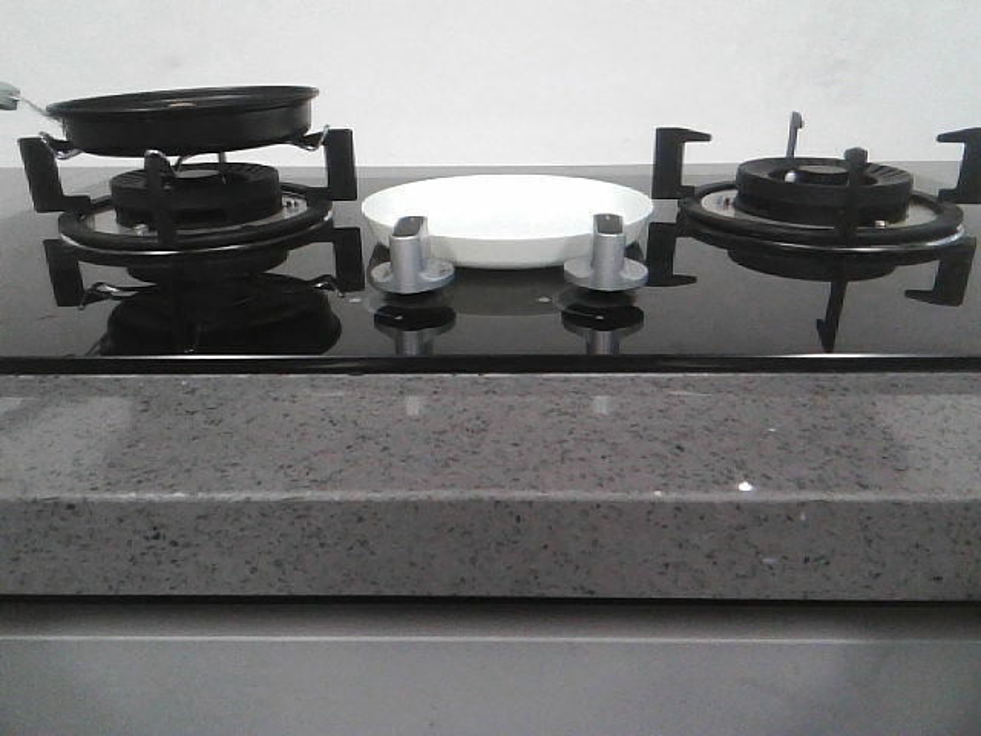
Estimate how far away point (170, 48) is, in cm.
75.3
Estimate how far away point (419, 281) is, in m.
0.353
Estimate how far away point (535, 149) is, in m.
0.779
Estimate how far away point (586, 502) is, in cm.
23.4
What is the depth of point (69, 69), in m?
0.764
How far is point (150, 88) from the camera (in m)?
0.767
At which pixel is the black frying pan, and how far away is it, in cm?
(265, 118), 46.1 cm
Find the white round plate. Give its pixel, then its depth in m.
(505, 221), 0.271 m
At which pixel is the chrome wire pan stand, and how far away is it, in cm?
(60, 146), 50.3 cm
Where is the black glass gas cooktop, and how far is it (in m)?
(598, 310), 0.356 m
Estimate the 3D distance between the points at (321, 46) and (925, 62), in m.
0.597
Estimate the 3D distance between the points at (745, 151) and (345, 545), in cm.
68.1
